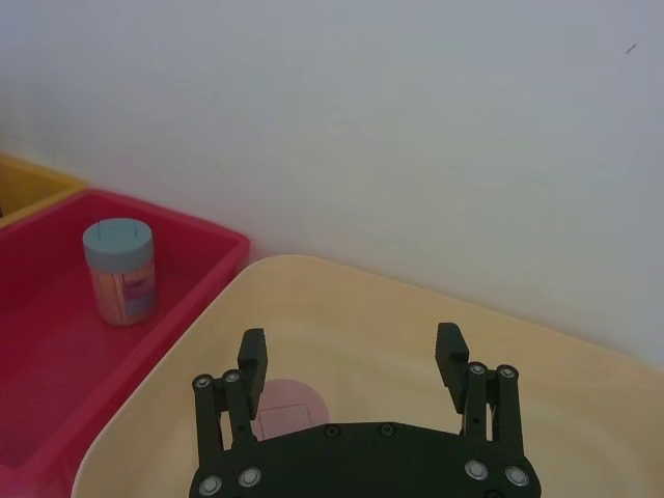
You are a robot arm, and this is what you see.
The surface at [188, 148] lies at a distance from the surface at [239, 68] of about 8.9 cm.
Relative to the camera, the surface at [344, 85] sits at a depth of 28.9 cm.
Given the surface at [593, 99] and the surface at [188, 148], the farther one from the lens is the surface at [188, 148].
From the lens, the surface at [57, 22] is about 33.1 cm away.
